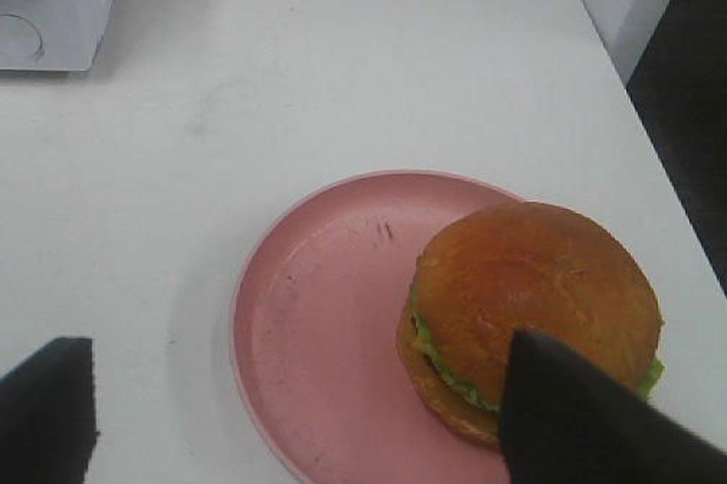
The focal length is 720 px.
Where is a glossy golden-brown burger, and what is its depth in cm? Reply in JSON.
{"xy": [530, 316], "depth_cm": 30.1}
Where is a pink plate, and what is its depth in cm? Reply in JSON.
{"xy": [321, 373], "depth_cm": 38.0}
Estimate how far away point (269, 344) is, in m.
0.39
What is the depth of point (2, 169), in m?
0.47
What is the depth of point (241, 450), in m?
0.36
